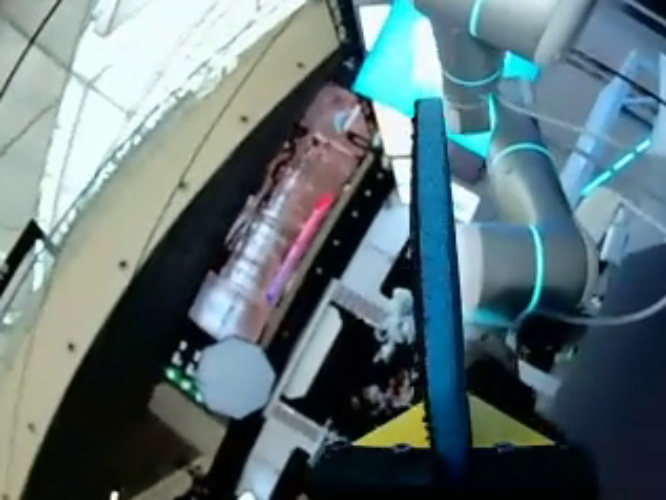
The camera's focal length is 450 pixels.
the spot at (524, 169) camera depth:
1.8 feet
measured depth of the spot at (139, 219):
18.7 feet
the spot at (181, 209) vs the spot at (467, 22) closest:
the spot at (467, 22)
distance from camera to the spot at (101, 114):
15.9 feet
